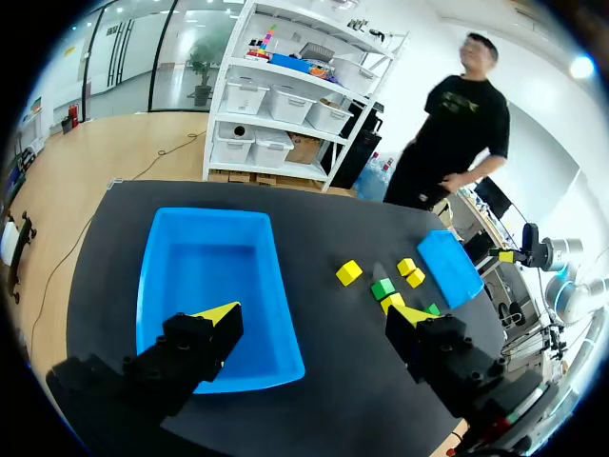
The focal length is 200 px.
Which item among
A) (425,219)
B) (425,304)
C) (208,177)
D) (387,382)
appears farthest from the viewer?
(208,177)

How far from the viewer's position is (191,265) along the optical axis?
0.26 m

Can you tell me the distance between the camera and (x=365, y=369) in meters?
0.25

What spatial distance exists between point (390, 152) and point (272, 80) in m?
1.66

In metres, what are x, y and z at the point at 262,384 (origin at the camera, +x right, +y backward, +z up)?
(-0.048, -0.144, -0.141)

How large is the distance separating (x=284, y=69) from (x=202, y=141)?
1160 mm

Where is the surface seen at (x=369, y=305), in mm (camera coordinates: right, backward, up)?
(103, -344, -133)

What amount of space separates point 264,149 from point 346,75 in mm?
846

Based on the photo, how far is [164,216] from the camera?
0.22 meters

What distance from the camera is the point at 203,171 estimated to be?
4.398ft

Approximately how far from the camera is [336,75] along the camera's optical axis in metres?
1.19

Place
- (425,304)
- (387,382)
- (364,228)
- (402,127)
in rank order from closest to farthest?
(387,382), (425,304), (364,228), (402,127)

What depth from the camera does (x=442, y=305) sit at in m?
0.42

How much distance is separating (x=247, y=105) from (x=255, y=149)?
374mm

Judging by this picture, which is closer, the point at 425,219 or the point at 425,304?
the point at 425,304

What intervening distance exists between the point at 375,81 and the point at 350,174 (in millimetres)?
1005

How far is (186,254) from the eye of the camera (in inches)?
10.37

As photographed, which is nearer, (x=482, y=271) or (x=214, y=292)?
(x=214, y=292)

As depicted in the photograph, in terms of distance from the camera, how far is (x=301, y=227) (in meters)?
0.41

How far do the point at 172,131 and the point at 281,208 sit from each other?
7.000ft

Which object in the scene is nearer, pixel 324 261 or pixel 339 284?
pixel 339 284

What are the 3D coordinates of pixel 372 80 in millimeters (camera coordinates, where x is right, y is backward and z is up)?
(442, -1144, 1150)

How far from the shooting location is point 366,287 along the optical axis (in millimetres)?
371
